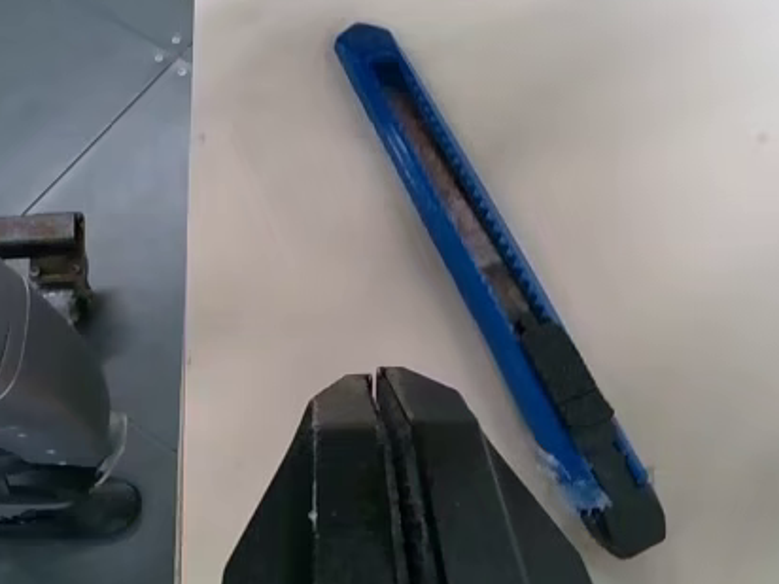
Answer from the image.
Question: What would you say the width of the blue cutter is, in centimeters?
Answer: 1.4 centimetres

